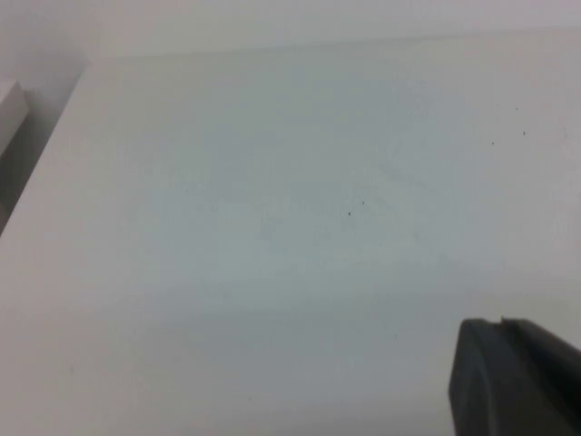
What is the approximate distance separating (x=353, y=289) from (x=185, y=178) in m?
0.17

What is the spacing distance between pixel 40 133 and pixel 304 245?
0.44m

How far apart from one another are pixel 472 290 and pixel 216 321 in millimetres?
144

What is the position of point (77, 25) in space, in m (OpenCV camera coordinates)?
(-0.219, -0.201, 0.568)

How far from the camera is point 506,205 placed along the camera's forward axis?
1.197 feet

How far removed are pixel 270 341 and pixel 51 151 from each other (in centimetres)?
28.0

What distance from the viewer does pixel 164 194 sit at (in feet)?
1.31

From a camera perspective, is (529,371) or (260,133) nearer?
(529,371)

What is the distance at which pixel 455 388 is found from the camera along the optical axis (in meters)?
0.12

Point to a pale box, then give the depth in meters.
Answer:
(10, 107), 0.561 meters

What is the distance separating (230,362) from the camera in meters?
0.28

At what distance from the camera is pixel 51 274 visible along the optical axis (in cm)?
34.4

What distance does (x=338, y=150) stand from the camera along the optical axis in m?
0.43

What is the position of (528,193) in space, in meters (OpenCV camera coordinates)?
(0.158, -0.020, 0.372)

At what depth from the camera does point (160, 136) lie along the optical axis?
46.5 centimetres

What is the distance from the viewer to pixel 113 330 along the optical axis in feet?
1.01

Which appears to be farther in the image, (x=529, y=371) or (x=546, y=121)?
(x=546, y=121)

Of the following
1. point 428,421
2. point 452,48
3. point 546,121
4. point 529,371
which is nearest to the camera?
point 529,371
